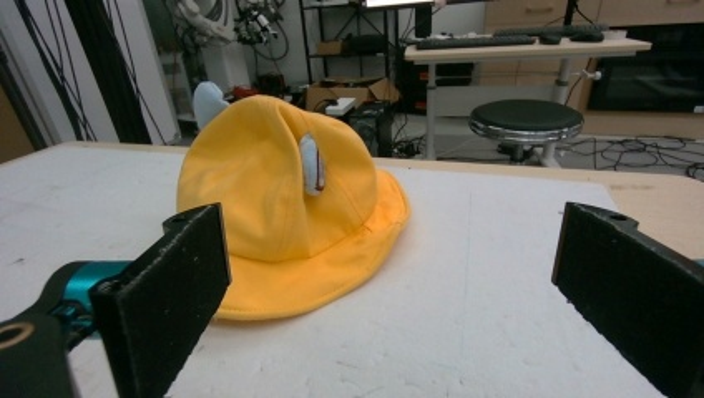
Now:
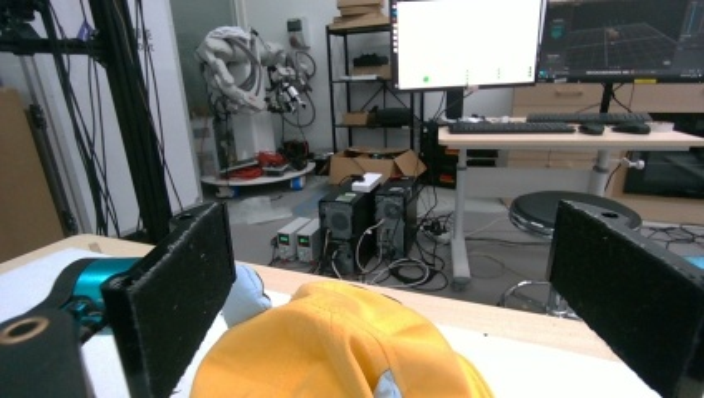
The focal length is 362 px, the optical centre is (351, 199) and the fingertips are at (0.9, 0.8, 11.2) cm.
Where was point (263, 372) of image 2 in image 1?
[228, 154]
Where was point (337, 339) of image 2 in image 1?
[272, 110]
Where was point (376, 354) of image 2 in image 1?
[298, 120]
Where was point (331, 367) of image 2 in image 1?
[272, 137]
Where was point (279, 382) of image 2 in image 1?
[239, 157]
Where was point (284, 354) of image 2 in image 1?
[241, 140]
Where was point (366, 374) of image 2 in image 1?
[293, 132]
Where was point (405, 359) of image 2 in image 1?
[320, 127]
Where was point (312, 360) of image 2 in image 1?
[260, 140]
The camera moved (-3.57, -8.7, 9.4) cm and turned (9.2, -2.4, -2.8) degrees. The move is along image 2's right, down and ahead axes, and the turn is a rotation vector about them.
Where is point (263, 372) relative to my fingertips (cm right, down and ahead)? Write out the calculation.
Match in image 1: (228, 154)
Lens distortion: small
With the camera's turn undone = (228, 154) rotated by (-9.2, 2.4, 2.8) degrees = (247, 207)
Disparity in y = 207 − 372 = -165 px
Pixels from centre = 207 − 199 = 8 px
Depth = (focal length × move down − pixels from centre × move ahead) ÷ disparity = (362 × (-8.7) − 8 × 9.4) ÷ (-165) = (-3149.4 − 75.2) ÷ (-165) = -3224.6 ÷ (-165) = 19.5 cm
Right of the camera = (x − centre x) × depth ÷ focal length = (263 − 351) × 19.5 ÷ 362 = -4.7 cm
Down from the camera = (y − centre y) × depth ÷ focal length = (372 − 199) × 19.5 ÷ 362 = 9.3 cm
From the fingertips = (right, down, depth) − fingertips = (-4.7, 9.3, 19.5) − (0.9, 0.8, 11.2) = (-5.6, 8.5, 8.3) cm
Between the fingers? no
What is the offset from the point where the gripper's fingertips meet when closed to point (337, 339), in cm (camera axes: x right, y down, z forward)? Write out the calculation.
Match in image 1: (272, 110)
Lens distortion: small
With the camera's turn undone = (272, 110) rotated by (-9.2, 2.4, 2.8) degrees = (293, 167)
Disparity in y = 167 − 339 = -172 px
Pixels from centre = 167 − 199 = -32 px
Depth = (focal length × move down − pixels from centre × move ahead) ÷ disparity = (362 × (-8.7) − (-32) × 9.4) ÷ (-172) = (-3149.4 − (-300.8)) ÷ (-172) = -2848.6 ÷ (-172) = 16.6 cm
Right of the camera = (x − centre x) × depth ÷ focal length = (337 − 351) × 16.6 ÷ 362 = -0.6 cm
Down from the camera = (y − centre y) × depth ÷ focal length = (339 − 199) × 16.6 ÷ 362 = 6.4 cm
From the fingertips = (right, down, depth) − fingertips = (-0.6, 6.4, 16.6) − (0.9, 0.8, 11.2) = (-1.5, 5.6, 5.4) cm
Between the fingers? no
